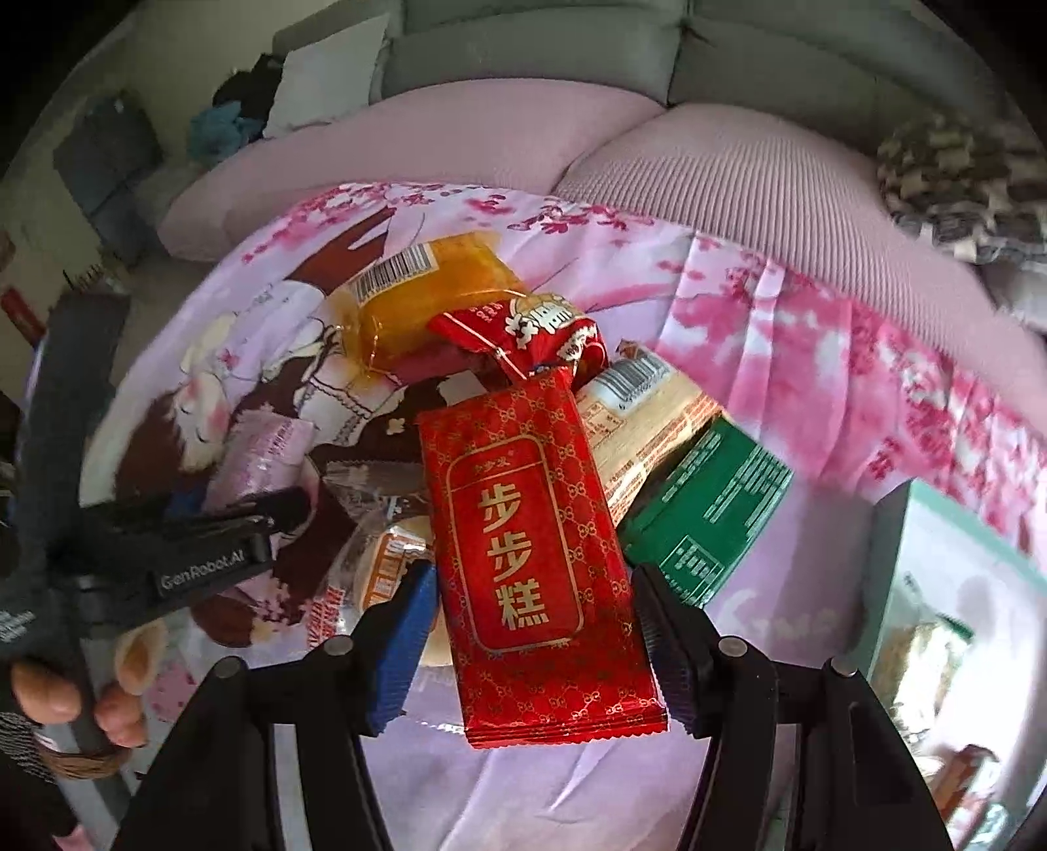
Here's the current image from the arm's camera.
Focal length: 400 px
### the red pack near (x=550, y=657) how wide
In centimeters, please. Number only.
4.8

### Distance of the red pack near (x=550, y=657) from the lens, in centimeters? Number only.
8.9

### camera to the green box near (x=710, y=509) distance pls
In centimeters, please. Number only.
13.6

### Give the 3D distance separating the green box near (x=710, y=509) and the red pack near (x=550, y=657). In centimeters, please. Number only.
8.3

